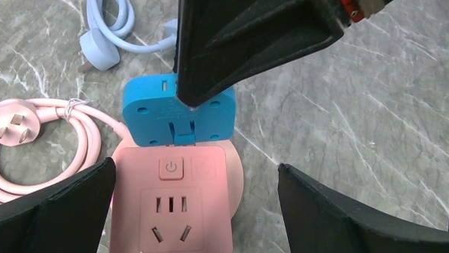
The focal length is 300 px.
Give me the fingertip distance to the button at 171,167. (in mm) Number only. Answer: 13
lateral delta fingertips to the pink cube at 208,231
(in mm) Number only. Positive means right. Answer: 7
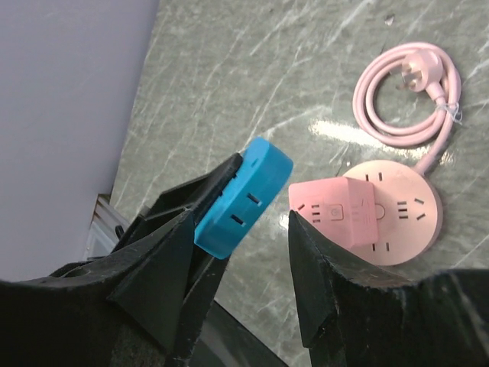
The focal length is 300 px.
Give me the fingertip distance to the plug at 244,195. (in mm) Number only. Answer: 12
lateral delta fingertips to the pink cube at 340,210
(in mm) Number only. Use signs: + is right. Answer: 79
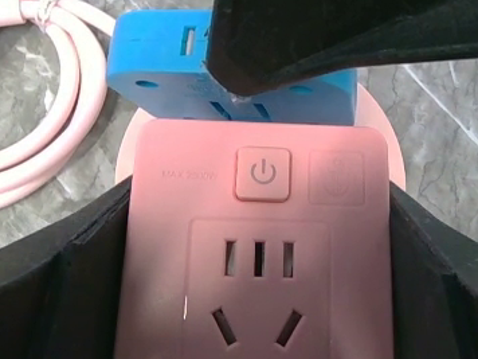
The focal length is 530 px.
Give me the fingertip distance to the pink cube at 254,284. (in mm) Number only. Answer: 40
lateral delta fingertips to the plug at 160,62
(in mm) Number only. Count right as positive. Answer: -24
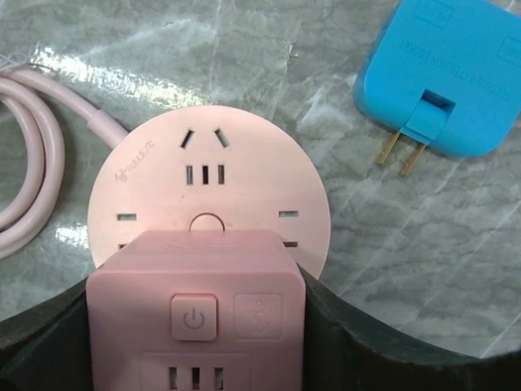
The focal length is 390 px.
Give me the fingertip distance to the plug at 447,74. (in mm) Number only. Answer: 128
